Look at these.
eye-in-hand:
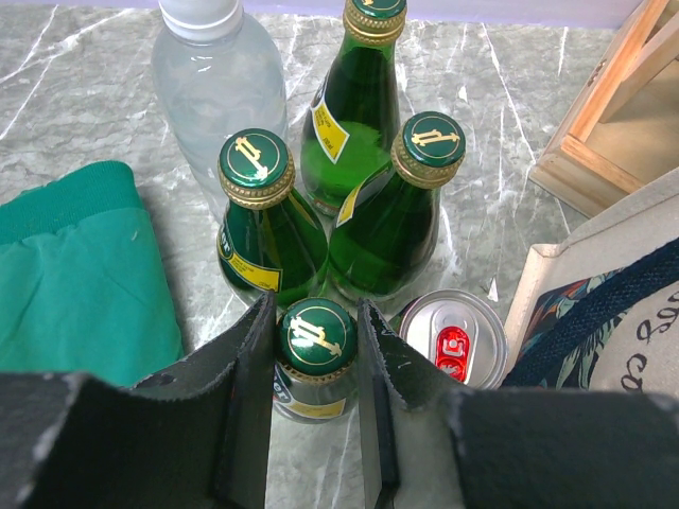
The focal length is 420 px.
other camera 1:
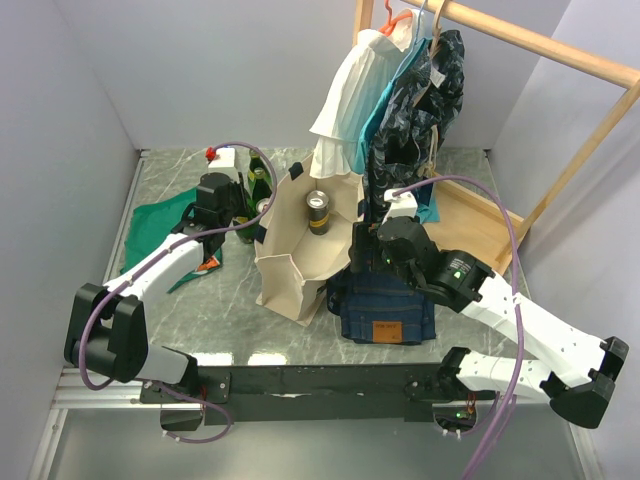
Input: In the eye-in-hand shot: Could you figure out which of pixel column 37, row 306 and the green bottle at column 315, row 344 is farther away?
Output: pixel column 37, row 306
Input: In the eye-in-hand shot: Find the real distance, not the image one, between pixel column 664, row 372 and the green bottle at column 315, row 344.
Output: 114 millimetres
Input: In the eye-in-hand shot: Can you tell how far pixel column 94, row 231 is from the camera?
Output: 271 millimetres
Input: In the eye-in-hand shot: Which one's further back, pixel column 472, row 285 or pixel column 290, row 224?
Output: pixel column 472, row 285
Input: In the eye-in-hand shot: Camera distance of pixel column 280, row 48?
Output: 396 millimetres
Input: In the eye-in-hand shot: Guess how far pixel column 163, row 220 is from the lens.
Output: 335 millimetres
